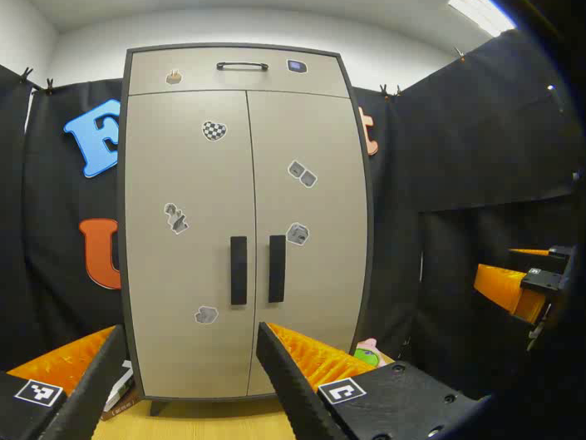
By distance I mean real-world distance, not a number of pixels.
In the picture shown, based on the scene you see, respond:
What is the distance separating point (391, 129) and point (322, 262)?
3.012 ft

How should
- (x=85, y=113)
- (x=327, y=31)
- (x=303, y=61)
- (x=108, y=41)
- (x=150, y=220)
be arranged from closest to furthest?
(x=150, y=220) → (x=303, y=61) → (x=85, y=113) → (x=108, y=41) → (x=327, y=31)

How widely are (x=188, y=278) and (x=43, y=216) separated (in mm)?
742

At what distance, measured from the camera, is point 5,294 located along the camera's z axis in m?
0.47

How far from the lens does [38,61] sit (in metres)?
0.76

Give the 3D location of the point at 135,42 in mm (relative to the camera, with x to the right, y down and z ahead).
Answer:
(-833, -1266, 1077)

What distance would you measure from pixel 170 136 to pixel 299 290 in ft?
1.40

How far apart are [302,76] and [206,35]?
125.2 centimetres

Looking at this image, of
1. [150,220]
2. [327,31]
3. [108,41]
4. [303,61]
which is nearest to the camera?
[150,220]

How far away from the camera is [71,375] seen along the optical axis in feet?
0.20

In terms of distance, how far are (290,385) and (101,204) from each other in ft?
3.13

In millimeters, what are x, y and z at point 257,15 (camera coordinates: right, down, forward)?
(-66, -1590, 1337)

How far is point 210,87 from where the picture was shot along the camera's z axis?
1.536ft

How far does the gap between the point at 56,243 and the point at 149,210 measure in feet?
2.10

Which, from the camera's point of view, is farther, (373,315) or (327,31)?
(327,31)

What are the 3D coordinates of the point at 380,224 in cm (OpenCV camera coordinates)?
(36.7, 2.1, 106.6)

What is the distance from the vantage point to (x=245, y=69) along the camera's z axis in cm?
49.4

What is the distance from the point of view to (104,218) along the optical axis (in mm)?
760

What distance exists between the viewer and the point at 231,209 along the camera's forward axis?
0.48 m

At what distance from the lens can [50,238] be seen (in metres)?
0.66

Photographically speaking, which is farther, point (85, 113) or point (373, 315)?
point (373, 315)

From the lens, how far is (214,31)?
1.24 meters

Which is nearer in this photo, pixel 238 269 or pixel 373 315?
pixel 238 269
